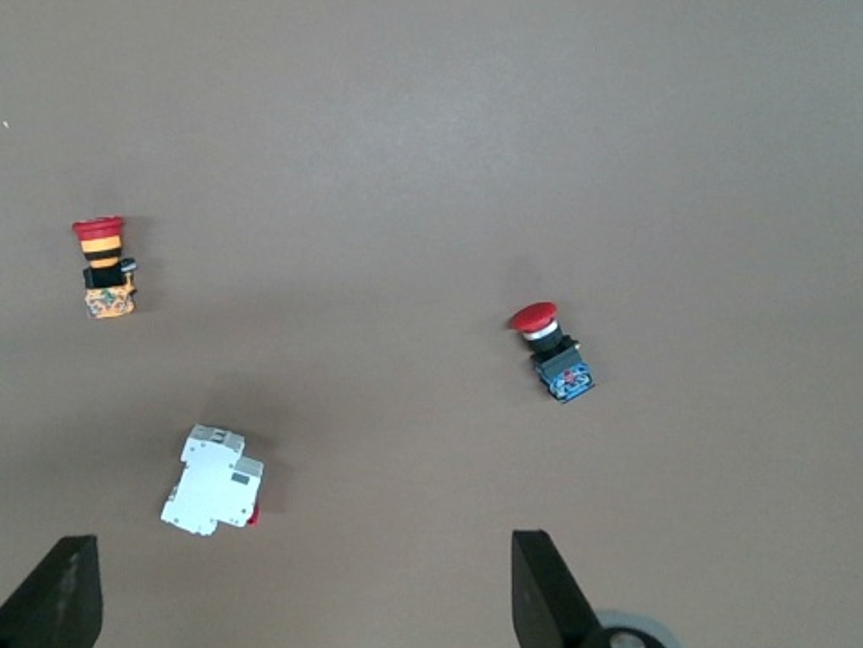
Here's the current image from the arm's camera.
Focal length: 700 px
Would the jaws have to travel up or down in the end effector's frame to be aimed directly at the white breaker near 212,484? Shift down.
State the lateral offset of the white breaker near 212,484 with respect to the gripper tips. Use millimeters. Maybe 96 millimeters to the left.
